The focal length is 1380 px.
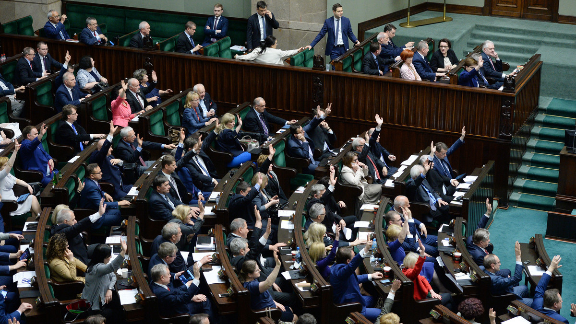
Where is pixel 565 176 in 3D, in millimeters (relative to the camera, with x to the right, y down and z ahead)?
(3291, 168, 16406)

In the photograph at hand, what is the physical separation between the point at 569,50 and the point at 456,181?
691 centimetres

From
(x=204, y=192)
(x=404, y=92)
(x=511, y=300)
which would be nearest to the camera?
(x=511, y=300)

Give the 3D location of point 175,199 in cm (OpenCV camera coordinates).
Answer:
(-119, 39, 1461)

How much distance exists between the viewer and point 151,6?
25.9 metres

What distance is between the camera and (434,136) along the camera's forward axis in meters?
18.7

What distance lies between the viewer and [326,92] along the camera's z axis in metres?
19.6

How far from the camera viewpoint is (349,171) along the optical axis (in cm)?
1603

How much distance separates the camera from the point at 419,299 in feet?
39.2

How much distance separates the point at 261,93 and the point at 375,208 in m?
5.39

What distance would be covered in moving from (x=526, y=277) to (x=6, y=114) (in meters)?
8.07

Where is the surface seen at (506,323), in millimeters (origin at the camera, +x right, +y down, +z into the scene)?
(1796, 1331, 11352)

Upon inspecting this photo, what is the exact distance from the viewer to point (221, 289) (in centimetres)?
1150

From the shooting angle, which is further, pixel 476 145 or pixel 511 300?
pixel 476 145

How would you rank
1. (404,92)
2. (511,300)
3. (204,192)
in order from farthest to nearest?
(404,92), (204,192), (511,300)

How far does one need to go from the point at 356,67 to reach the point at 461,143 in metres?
3.95

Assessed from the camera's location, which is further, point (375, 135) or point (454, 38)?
point (454, 38)

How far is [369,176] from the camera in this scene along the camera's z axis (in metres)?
16.9

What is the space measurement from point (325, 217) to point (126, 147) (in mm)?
2942

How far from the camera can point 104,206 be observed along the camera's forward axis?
45.2 feet

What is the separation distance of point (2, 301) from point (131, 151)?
5.23 metres

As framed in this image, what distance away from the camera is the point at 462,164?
18.5 metres
